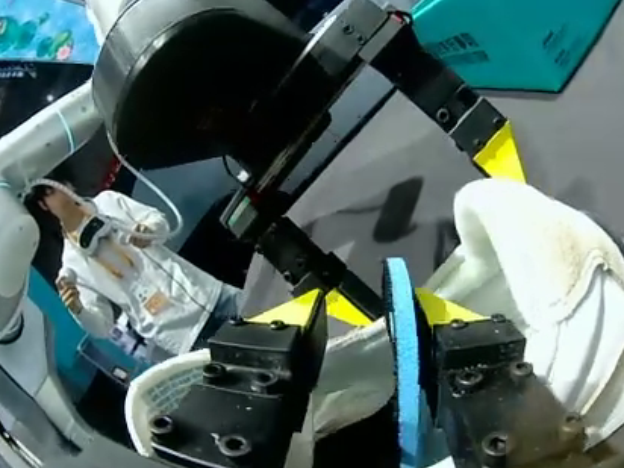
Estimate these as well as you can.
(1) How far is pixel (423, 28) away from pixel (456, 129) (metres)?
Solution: About 0.336 m apart.
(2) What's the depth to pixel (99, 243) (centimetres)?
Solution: That's 112.4 cm.
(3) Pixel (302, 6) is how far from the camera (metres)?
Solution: Approximately 2.123 m.
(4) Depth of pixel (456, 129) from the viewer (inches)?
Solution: I'd say 4.2 in.
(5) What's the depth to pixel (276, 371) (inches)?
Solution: About 3.1 in.
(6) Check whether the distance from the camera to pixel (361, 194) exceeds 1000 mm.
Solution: no
